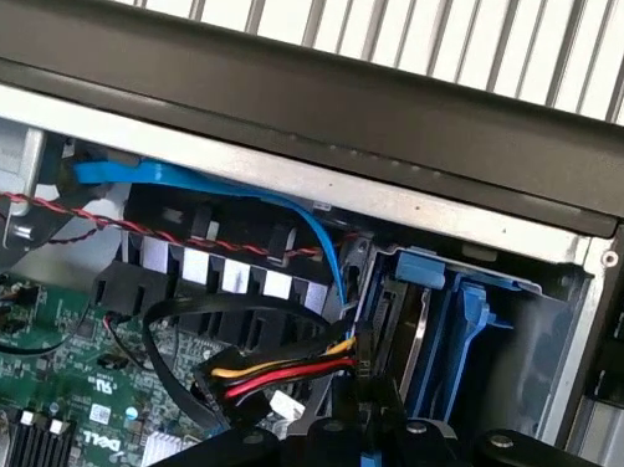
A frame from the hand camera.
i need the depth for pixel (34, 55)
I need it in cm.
Around 16.7 cm
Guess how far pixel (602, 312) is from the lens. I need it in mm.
Around 152 mm
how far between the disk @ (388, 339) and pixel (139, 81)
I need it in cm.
Around 12.2 cm
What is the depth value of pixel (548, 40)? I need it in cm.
Around 31.9 cm
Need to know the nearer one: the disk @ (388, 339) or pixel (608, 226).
Pixel (608, 226)
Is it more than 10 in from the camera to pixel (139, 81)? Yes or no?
No
